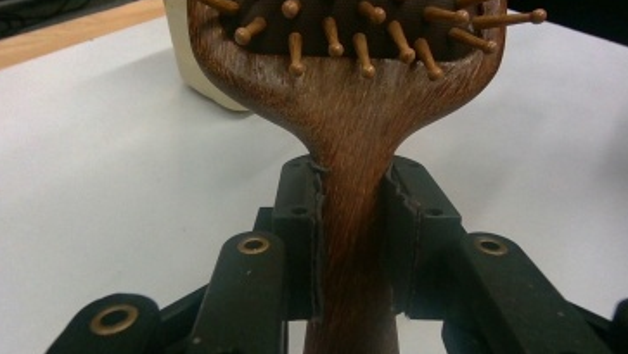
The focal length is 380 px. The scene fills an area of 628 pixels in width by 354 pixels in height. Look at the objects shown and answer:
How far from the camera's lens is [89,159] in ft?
0.787

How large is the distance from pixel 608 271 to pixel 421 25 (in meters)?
0.208

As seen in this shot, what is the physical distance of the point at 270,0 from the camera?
8.8 centimetres

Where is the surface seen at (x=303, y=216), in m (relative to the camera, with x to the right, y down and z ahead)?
(-0.002, 0.008, 0.073)

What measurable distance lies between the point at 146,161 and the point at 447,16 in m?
0.213

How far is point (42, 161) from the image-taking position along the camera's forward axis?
0.236 m

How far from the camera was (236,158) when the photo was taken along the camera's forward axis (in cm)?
25.1

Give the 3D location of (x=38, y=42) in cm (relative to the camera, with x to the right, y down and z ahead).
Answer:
(-26.7, -13.1, 35.8)

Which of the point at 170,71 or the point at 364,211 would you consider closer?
the point at 364,211

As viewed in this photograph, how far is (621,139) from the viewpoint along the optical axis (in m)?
0.301

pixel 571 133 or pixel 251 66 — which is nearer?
pixel 251 66

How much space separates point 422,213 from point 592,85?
388 millimetres

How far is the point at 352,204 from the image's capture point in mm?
89

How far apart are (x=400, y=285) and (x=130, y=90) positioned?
28.6 centimetres

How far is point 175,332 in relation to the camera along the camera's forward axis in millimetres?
64

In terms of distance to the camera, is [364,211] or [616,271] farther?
[616,271]

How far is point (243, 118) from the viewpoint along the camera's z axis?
28.1 centimetres

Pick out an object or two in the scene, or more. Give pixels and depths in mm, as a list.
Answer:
- handle (353, 251): 87 mm
- pins (329, 28): 87 mm
